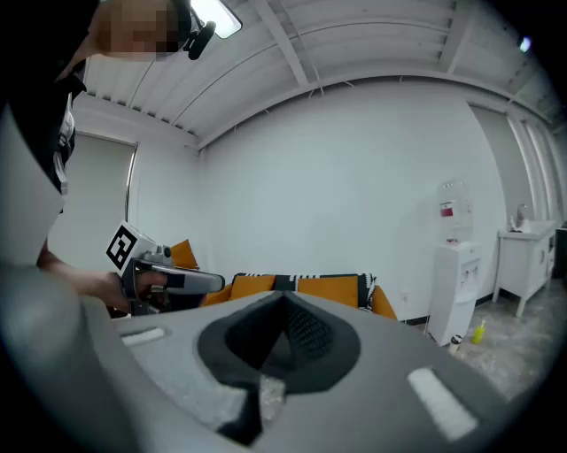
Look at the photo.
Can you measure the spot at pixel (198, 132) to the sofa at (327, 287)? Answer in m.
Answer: 3.306
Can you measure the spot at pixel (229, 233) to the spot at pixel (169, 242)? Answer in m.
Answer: 0.840
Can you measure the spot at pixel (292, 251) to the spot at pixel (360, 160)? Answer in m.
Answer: 1.160
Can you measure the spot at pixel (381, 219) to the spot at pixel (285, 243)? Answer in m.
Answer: 0.967
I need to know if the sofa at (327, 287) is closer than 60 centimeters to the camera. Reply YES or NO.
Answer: NO
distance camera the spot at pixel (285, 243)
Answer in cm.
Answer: 140.9
